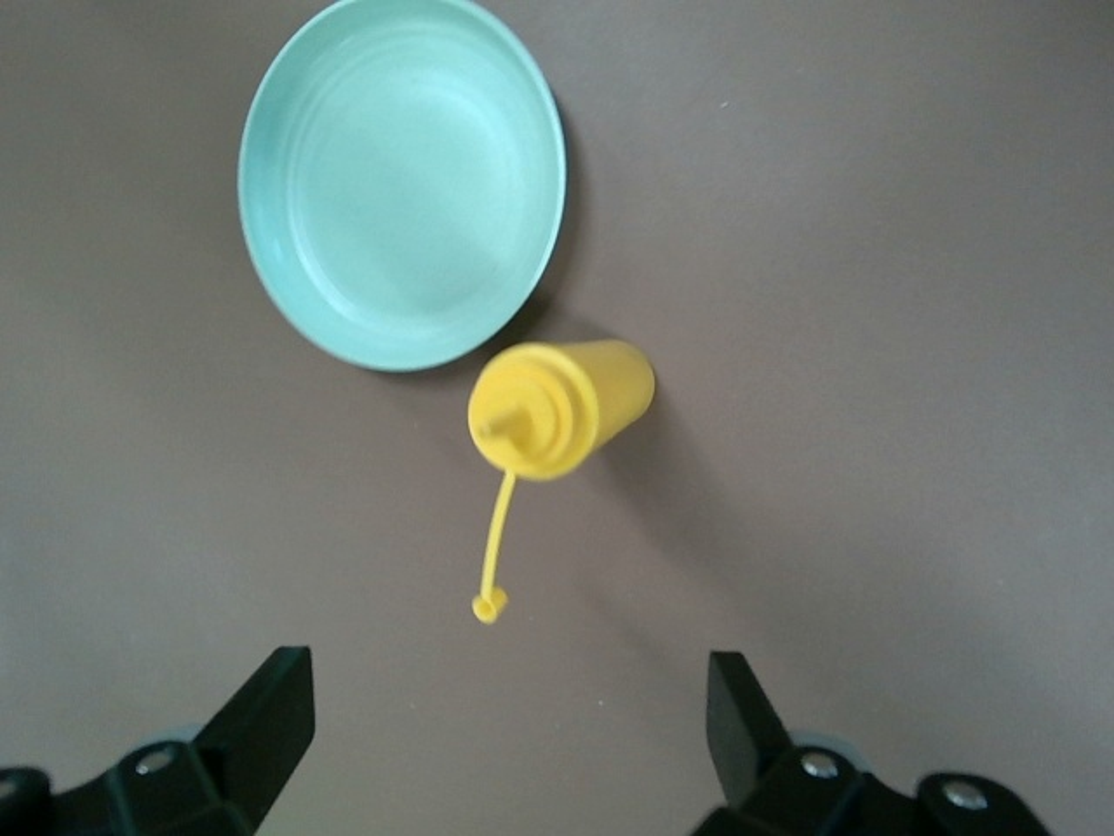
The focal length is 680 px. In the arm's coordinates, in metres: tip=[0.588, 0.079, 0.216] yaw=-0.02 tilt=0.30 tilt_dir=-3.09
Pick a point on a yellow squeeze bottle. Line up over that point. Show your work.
Yellow squeeze bottle: pixel (547, 404)
Where the gripper would land: (653, 477)
Offset right in the picture: about -0.012 m
Offset up in the picture: about 0.057 m
Picture right, in the arm's axes = (cos(yaw), sin(yaw)) = (cos(-0.02), sin(-0.02)) = (1.000, -0.020)
Picture up, in the arm's axes = (-sin(yaw), cos(yaw)) = (0.020, 1.000)
Move = offset right * picture right + offset up * picture up = -0.012 * (1.000, -0.020) + 0.057 * (0.020, 1.000) = (-0.011, 0.057) m
Target = tip + move = (0.588, 0.079) + (-0.011, 0.057) = (0.577, 0.136) m
Distance to move = sqrt((-0.011)^2 + 0.057^2) = 0.058 m
Lined up before moving (within 0.02 m)? 0.058 >= 0.02, so no
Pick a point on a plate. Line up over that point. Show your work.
Plate: pixel (404, 147)
Where the gripper would land: (653, 477)
Offset right in the picture: about -0.140 m
Offset up in the picture: about 0.184 m
Picture right, in the arm's axes = (cos(yaw), sin(yaw)) = (cos(-0.02), sin(-0.02)) = (1.000, -0.020)
Picture up, in the arm's axes = (-sin(yaw), cos(yaw)) = (0.020, 1.000)
Move = offset right * picture right + offset up * picture up = -0.140 * (1.000, -0.020) + 0.184 * (0.020, 1.000) = (-0.136, 0.187) m
Target = tip + move = (0.588, 0.079) + (-0.136, 0.187) = (0.452, 0.266) m
Distance to move = sqrt((-0.136)^2 + 0.187^2) = 0.231 m
Lined up before moving (within 0.02 m)? 0.231 >= 0.02, so no
